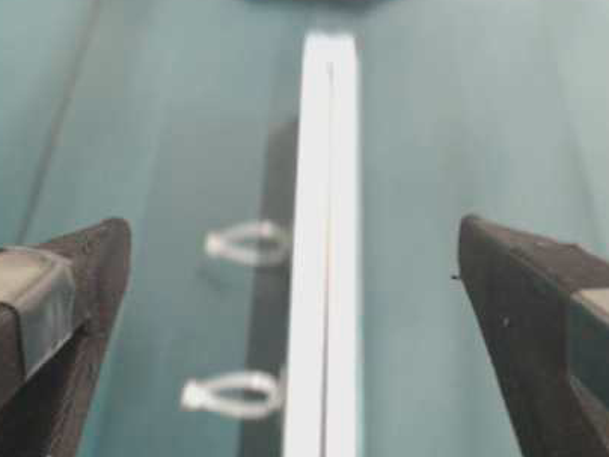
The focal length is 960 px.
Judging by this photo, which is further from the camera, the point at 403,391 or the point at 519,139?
the point at 519,139

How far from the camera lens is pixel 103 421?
1.527 ft

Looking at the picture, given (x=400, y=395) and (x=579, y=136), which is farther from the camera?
(x=579, y=136)

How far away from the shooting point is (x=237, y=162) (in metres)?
0.586

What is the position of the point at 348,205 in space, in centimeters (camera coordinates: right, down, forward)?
(2.5, -1.3, 54.9)

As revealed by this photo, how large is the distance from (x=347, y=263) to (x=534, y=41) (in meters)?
0.271

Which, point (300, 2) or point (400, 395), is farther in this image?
point (300, 2)

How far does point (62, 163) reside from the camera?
22.76 inches

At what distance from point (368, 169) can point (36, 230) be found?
0.657 ft

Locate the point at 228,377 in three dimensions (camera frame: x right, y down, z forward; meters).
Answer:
(-0.038, 0.075, 0.485)

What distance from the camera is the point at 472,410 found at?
1.571 ft

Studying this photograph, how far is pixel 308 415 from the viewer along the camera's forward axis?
0.452m

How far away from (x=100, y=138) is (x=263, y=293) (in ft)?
0.517

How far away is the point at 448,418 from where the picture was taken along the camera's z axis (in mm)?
476

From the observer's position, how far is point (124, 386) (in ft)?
1.572

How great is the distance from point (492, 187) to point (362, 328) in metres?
0.137

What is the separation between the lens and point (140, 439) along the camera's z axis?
460 mm

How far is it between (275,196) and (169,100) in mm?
109

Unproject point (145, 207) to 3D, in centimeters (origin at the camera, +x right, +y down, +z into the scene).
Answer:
(-9.3, -1.2, 55.8)

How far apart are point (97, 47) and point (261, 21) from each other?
0.118m

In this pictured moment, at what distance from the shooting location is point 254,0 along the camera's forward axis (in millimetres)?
701
